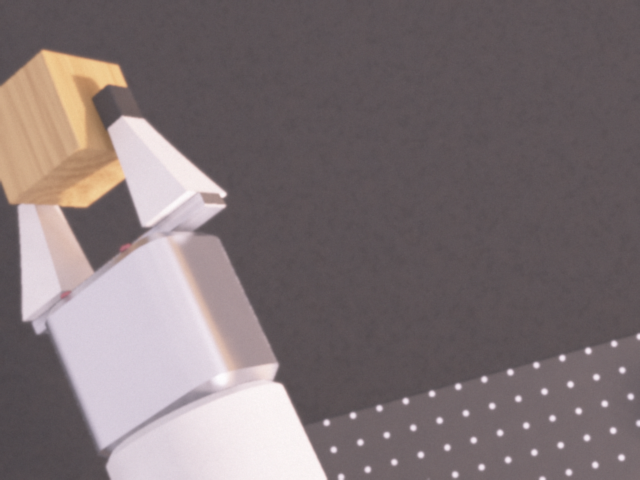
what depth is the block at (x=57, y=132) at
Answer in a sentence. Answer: The image puts the block at (x=57, y=132) at a depth of 40.0 cm.
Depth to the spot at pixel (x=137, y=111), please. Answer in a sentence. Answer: The spot at pixel (x=137, y=111) has a depth from the camera of 41.2 cm.
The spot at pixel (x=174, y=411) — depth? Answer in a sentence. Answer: Looking through the camera, the spot at pixel (x=174, y=411) is about 36.2 cm away.
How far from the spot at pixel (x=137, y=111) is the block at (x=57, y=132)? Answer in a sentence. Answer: The real-world distance between the block at (x=57, y=132) and the spot at pixel (x=137, y=111) is approximately 3.1 cm.
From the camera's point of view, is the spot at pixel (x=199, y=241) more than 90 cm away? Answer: No.
